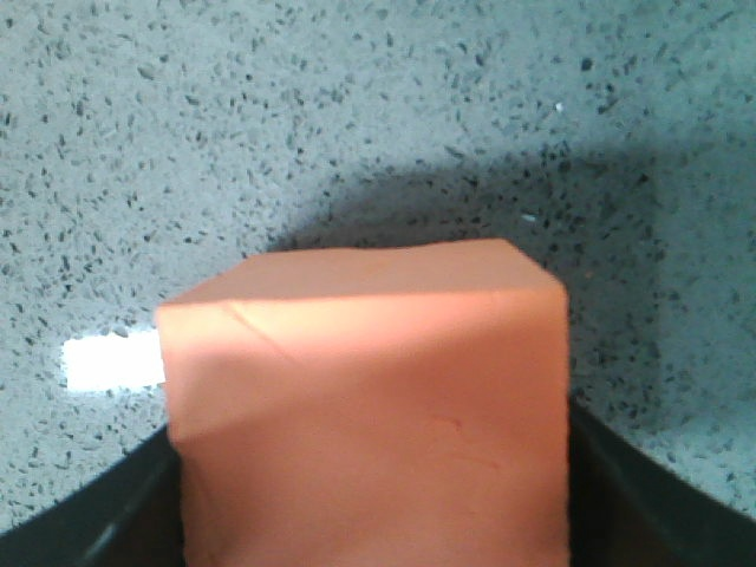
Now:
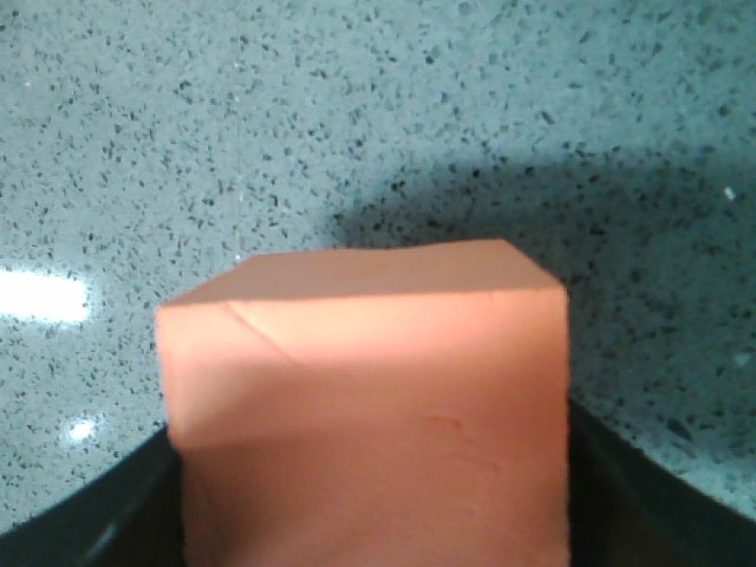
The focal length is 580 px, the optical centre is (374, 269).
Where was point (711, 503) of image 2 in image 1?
on the gripper
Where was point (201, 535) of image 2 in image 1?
on the gripper
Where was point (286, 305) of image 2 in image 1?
moved
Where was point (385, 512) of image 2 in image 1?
moved
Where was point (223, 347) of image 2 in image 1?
moved
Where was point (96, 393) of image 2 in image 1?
out of view
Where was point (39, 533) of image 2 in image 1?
on the gripper
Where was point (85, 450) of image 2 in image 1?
out of view
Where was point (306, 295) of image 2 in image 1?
moved
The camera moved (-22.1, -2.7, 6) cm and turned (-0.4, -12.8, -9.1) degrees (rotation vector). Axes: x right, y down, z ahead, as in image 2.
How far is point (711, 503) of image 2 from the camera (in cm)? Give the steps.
In image 1: it moves with the camera, so can't triangulate
Depth by eye ≈ 6.9 cm
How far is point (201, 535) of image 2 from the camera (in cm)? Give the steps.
In image 1: it moves with the camera, so can't triangulate
Depth by eye ≈ 6.7 cm
